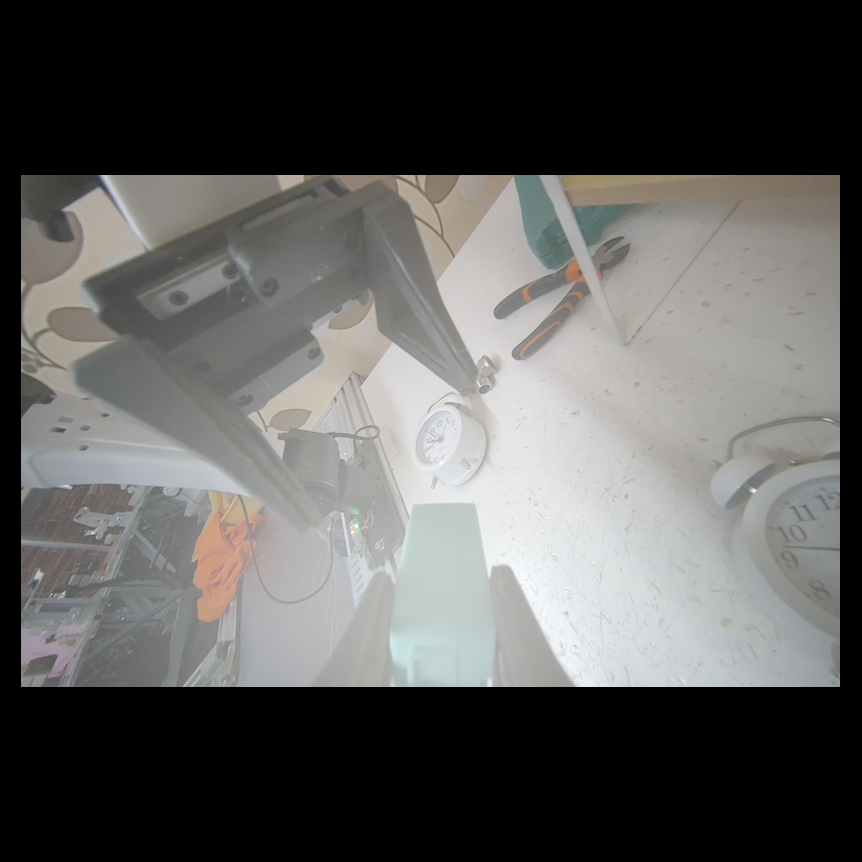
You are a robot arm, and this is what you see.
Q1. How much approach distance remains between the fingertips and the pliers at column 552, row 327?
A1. about 26 centimetres

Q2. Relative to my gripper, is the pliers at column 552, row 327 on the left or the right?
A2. right

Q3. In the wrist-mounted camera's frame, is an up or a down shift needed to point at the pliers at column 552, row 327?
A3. up

